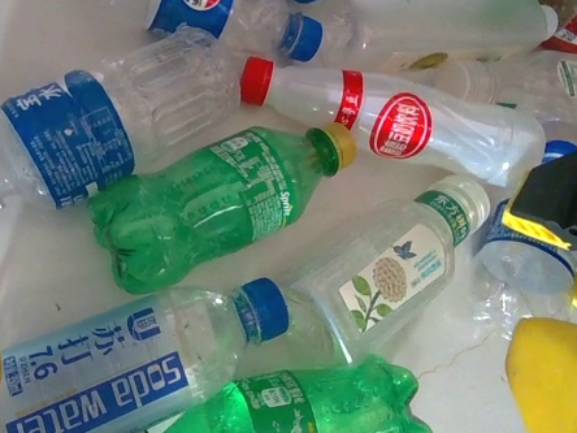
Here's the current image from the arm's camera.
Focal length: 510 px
The Euclidean distance from the gripper fingertips to the blue-labelled bottle at (82,130) is 178 mm.
To center the crushed green bottle at (342,418) on the tool axis, the gripper moves 45 mm right and 148 mm down.
The fingertips would come level with the crushed green bottle at (342,418) after a forward move of 98 mm.
